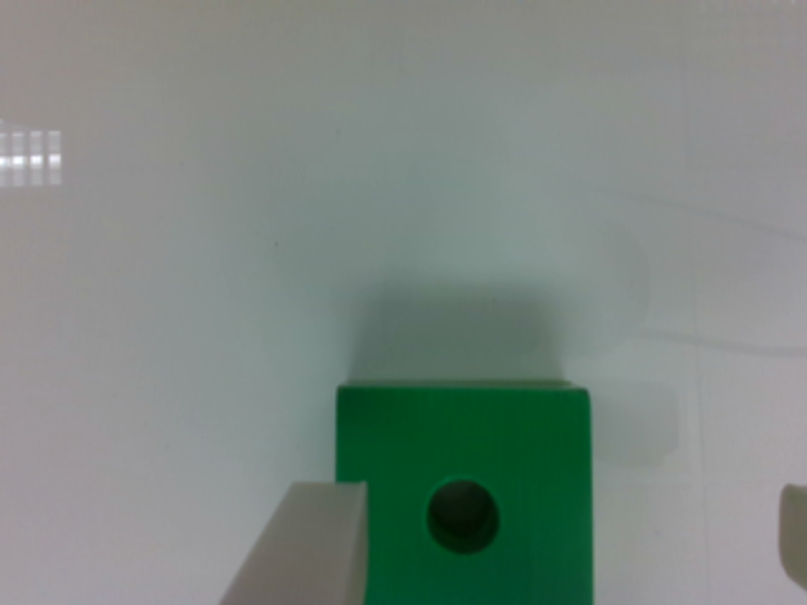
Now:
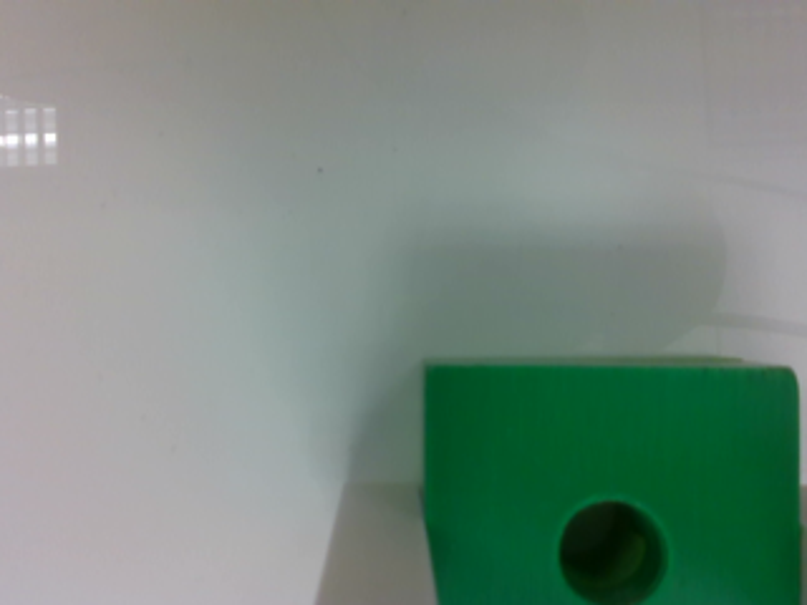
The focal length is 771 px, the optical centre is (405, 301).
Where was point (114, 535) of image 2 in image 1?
[119, 509]
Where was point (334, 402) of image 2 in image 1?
[279, 412]
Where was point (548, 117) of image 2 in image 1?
[434, 207]
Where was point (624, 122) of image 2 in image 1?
[488, 211]
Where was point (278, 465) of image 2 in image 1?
[238, 458]
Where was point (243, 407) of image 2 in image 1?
[213, 416]
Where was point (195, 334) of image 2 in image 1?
[178, 363]
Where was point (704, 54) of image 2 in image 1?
[546, 162]
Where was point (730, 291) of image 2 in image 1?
[565, 332]
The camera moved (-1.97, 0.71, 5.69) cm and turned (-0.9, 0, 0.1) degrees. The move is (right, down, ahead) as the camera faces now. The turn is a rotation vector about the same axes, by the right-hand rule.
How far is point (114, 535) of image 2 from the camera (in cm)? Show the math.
In image 1: (119, 509)
Lens distortion: small
Without the rotation = (119, 509) rotated by (0.9, 0, -0.1) degrees = (121, 497)
Shift in y = 497 − 535 = -38 px
Pixels from centre = 497 − 301 = 196 px
Depth = (focal length × move down − pixels from centre × move ahead) ÷ shift = (771 × 0.71 − 196 × 5.69) ÷ (-38) = (547.41 − 1115.24) ÷ (-38) = -567.83 ÷ (-38) = 14.9 cm
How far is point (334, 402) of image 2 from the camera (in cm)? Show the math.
In image 1: (279, 412)
Lens distortion: small
Without the rotation = (279, 412) rotated by (0.9, 0, -0.1) degrees = (279, 400)
Shift in x = 279 − 334 = -55 px
Pixels from centre = 279 − 405 = -126 px
Depth = (focal length × move right − pixels from centre × move ahead) ÷ shift = (771 × (-1.97) − (-126) × 5.69) ÷ (-55) = (-1518.87 − (-716.94)) ÷ (-55) = -801.93 ÷ (-55) = 14.6 cm
